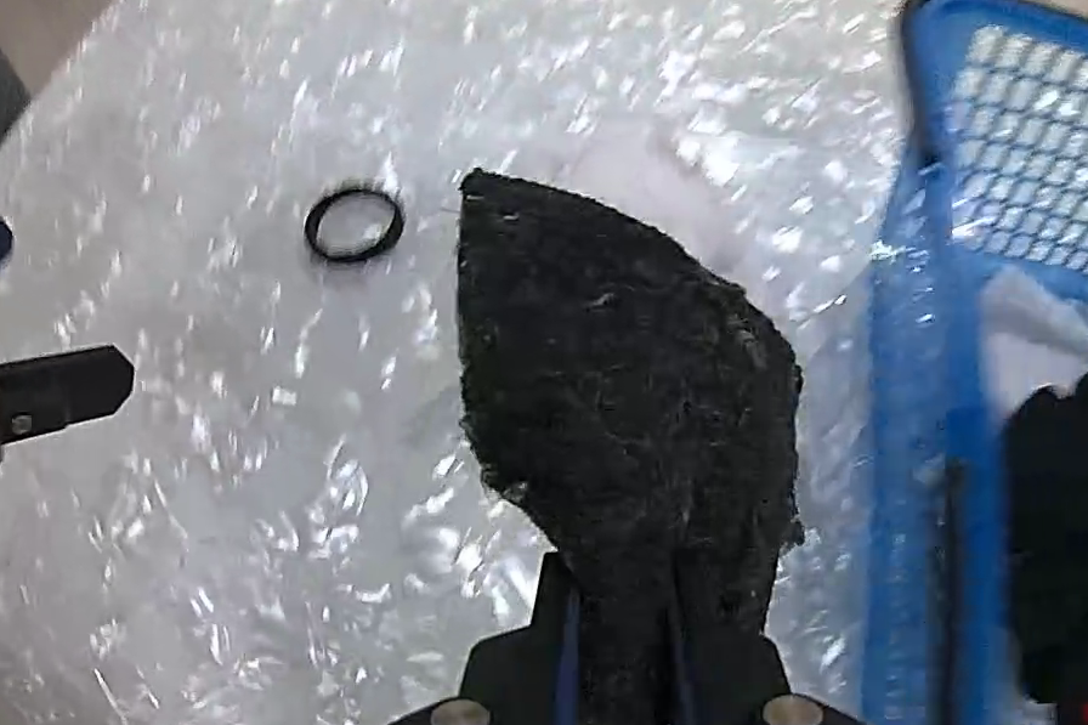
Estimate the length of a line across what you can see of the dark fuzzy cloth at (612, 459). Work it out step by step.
Real size ~ 4.8 cm
Edges: (475, 459), (798, 459)
Apparent size = 798 - 475 = 323 px
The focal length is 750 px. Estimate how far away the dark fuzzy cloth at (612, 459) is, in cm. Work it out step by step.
Distance = focal length * real size / apparent size = 750 * 4.8 / 323 = 11.1 cm
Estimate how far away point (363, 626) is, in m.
0.241
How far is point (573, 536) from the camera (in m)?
0.100
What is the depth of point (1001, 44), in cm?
21.8
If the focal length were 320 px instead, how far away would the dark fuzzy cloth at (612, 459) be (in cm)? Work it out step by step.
Distance = focal length * real size / apparent size = 320 * 4.8 / 323 = 4.8 cm
